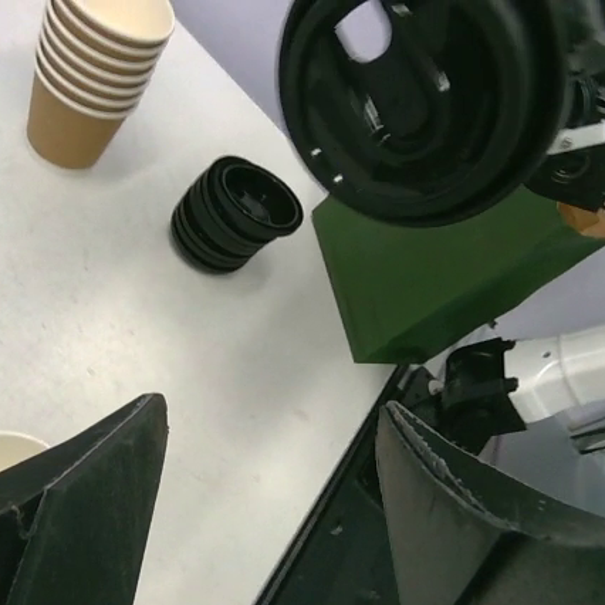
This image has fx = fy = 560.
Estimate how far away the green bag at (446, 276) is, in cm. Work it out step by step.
Actual size: about 25.3 cm
Opposite edges: (333, 282), (567, 270)
Size in the image = sqrt((567 - 333)^2 + (282 - 270)^2) = 234 px
Distance = focal length * actual size / size in the image = 560 * 25.3 / 234 = 60.5 cm
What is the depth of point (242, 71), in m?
0.795
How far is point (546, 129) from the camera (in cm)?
15.8
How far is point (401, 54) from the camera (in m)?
0.157
